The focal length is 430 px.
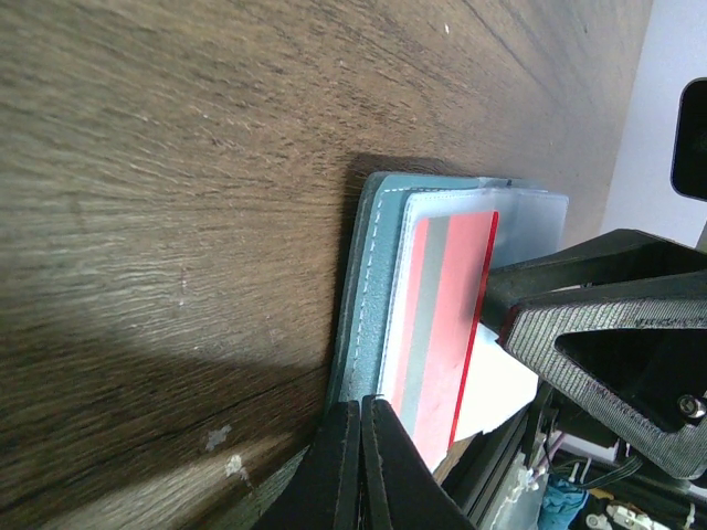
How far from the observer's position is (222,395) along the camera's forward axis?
68 millimetres

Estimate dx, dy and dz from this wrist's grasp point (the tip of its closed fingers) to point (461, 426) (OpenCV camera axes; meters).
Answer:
(0.036, 0.022, 0.059)

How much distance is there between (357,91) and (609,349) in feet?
0.409

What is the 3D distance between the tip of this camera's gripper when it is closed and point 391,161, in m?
0.059

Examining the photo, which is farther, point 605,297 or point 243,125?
point 605,297

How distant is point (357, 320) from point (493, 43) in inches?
3.95

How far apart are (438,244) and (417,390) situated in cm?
4.0

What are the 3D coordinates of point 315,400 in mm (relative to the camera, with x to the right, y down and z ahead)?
(-9, 28, 91)

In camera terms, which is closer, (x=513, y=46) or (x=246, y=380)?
(x=246, y=380)

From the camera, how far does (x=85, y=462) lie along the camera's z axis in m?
0.051

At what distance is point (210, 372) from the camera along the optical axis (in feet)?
0.214

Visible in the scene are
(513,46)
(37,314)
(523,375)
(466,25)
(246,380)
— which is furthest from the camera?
(523,375)

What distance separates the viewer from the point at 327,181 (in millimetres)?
79

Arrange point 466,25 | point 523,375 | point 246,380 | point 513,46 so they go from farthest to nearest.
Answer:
1. point 523,375
2. point 513,46
3. point 466,25
4. point 246,380

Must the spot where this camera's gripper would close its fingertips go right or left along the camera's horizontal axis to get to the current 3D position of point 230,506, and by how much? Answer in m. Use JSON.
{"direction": "left", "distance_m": 0.023}

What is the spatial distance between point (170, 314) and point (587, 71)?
1.025ft

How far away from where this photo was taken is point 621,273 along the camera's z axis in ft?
0.526

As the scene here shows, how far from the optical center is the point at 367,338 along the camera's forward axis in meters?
0.092

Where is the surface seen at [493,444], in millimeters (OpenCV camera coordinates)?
(91, 118, 290)

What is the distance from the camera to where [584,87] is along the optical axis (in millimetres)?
284

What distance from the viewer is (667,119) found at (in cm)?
61.5

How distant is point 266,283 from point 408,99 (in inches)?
2.13

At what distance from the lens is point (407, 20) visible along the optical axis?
90mm

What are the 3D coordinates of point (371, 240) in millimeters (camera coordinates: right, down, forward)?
(3, -6, 86)

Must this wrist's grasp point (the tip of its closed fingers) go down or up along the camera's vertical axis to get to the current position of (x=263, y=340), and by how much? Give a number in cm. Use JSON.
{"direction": "up", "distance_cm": 2.3}

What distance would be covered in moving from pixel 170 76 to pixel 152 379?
0.038 metres

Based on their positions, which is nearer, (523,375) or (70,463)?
(70,463)
